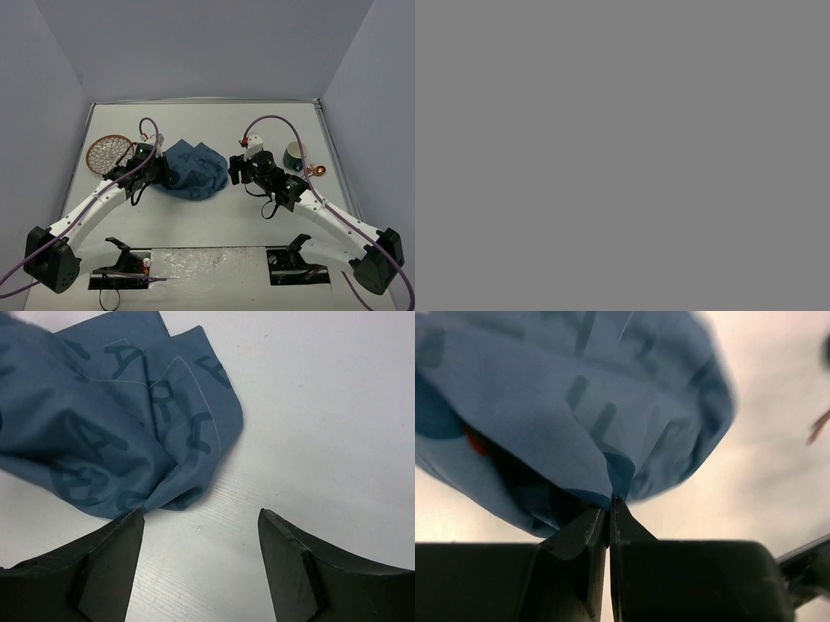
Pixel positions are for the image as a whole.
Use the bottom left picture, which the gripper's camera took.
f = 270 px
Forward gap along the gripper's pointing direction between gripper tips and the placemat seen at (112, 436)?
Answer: 0.127 meters in the pointing direction.
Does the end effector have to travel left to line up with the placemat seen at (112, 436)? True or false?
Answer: true
